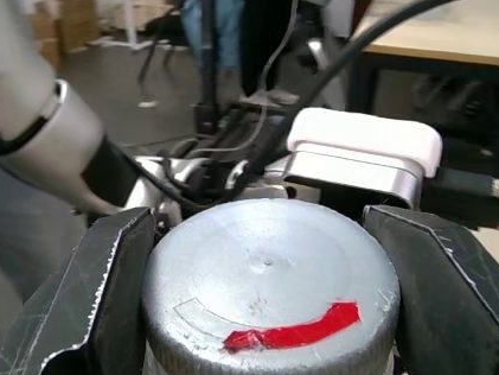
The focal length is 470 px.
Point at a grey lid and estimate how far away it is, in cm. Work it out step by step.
Pixel: (258, 262)
Edges: (145, 304), (398, 304)
Size in pixels = 398 − 145 = 253 px
Physical size ≈ 4.3 cm
Depth = focal length × physical size / size in pixels = 470 × 4.3 / 253 = 8.0 cm
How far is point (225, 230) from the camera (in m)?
0.095
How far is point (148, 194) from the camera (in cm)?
33.4
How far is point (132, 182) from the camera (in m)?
0.334
